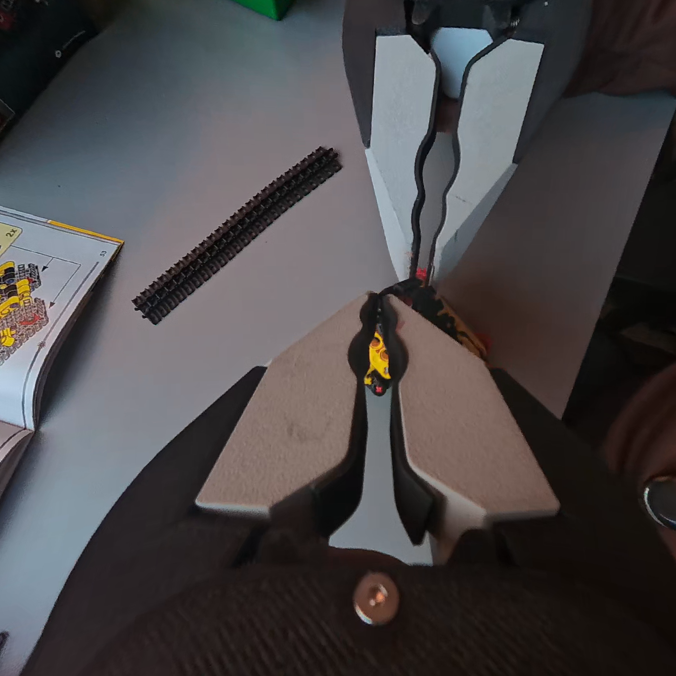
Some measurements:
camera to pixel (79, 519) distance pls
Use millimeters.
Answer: The camera is 225 millimeters from pixel (79, 519).
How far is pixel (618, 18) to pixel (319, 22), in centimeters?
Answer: It comes to 19.5 centimeters.
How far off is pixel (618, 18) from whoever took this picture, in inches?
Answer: That's 7.6 inches.
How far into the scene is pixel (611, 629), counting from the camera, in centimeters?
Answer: Somewhere near 4.4 centimeters.
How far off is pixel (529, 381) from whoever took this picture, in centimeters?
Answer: The depth is 21.6 centimeters.
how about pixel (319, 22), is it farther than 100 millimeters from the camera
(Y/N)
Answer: Y.
